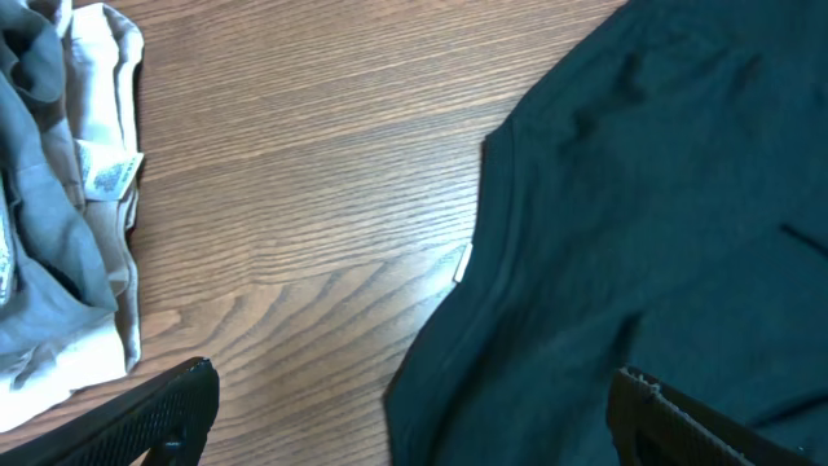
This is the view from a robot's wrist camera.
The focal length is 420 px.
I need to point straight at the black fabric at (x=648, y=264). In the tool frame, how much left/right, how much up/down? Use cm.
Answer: right: 14.8cm; down: 6.1cm
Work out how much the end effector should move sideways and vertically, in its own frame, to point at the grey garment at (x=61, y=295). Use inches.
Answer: left: 6.2in; down: 1.4in
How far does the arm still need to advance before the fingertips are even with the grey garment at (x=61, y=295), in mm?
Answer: 84mm
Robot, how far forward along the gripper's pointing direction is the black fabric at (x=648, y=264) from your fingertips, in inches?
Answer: 6.2in
